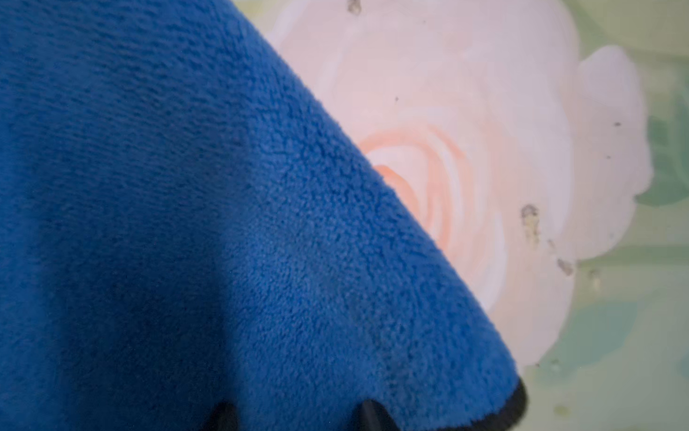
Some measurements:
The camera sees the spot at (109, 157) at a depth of 75 mm.
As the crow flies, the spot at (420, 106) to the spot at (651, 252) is 72 mm.
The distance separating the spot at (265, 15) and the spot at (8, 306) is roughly 108 mm.
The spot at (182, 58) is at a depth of 71 mm.
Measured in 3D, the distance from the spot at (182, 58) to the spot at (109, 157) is 31 mm.
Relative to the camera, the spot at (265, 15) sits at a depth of 79 mm.
